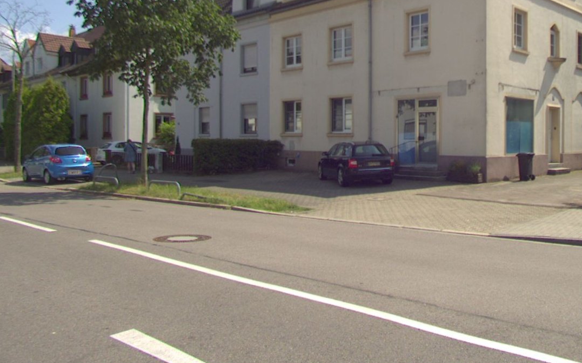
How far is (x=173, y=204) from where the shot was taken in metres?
14.9

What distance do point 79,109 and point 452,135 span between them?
35.6 meters

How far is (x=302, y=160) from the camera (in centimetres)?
2439

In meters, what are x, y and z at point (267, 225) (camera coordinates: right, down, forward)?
(-0.41, 0.80, 10.50)

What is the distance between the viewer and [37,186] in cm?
2224

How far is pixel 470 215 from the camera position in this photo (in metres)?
11.1

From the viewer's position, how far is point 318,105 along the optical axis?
77.3ft

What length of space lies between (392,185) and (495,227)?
7.96m

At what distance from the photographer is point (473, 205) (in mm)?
12535

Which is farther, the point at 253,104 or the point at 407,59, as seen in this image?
the point at 253,104

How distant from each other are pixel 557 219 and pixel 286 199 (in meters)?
7.02

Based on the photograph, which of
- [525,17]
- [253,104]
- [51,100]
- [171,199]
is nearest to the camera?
[171,199]

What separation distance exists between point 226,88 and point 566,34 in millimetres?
16948

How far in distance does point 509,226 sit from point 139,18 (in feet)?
41.8

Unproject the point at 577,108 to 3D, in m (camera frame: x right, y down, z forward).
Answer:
(12.64, -3.09, 22.14)

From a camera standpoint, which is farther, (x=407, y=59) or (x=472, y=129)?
(x=407, y=59)

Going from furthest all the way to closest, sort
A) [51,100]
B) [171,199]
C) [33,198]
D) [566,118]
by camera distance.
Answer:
[51,100] → [566,118] → [33,198] → [171,199]

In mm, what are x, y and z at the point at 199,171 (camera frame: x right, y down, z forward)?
(-3756, -426, 23477)

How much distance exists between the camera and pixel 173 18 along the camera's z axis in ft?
59.6

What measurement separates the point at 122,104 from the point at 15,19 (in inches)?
590

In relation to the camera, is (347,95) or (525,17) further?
(347,95)

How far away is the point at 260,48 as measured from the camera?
2660 cm

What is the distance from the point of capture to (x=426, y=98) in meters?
19.0
